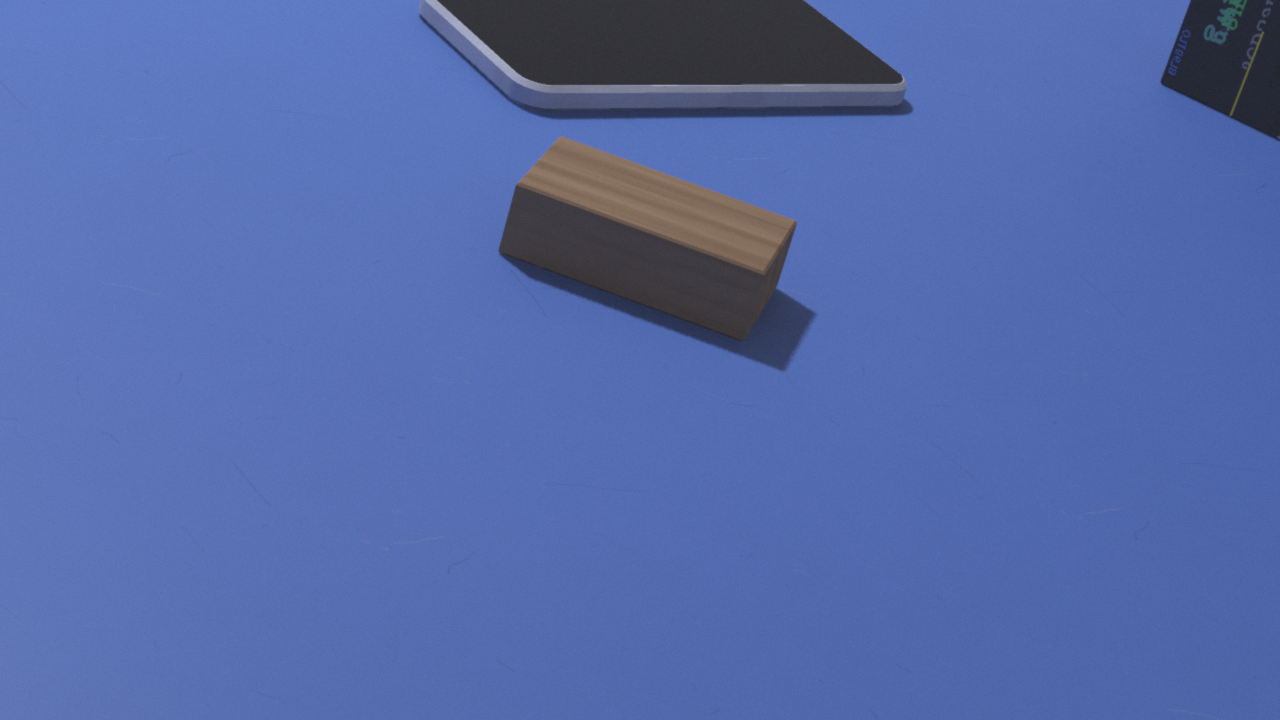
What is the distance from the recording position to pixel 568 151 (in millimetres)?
756

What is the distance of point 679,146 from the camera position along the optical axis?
0.832 meters

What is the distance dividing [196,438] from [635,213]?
0.157m

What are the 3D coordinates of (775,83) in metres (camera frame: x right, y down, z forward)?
(0.041, -0.084, 0.874)

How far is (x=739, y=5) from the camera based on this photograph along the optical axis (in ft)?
3.039

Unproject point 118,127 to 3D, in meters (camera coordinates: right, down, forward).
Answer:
(-0.136, -0.060, 0.746)

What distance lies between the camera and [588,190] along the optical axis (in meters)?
0.737

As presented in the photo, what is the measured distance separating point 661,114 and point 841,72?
7.5cm

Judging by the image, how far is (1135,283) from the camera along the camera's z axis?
832 millimetres

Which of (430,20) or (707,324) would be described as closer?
(707,324)

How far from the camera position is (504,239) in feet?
2.418

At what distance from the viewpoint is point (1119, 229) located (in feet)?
2.839

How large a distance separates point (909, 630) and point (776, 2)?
14.06 inches

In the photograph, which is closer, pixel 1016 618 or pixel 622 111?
pixel 1016 618

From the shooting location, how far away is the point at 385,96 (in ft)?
2.652

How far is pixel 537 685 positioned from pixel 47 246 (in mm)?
185

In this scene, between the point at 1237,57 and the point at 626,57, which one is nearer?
the point at 626,57
